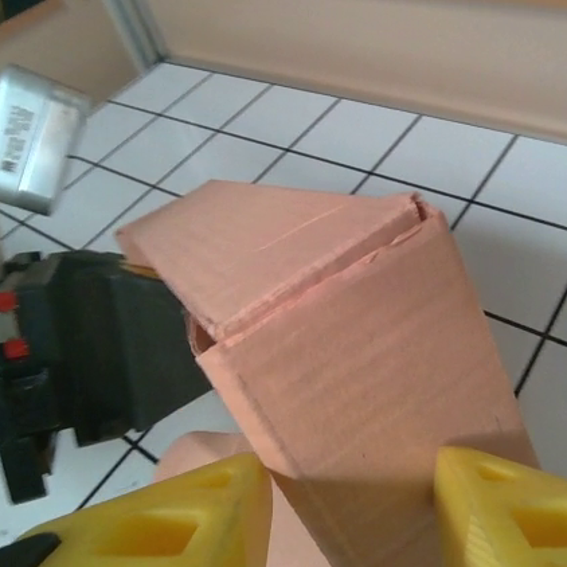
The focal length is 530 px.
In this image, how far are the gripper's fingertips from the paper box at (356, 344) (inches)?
about 1.1 inches
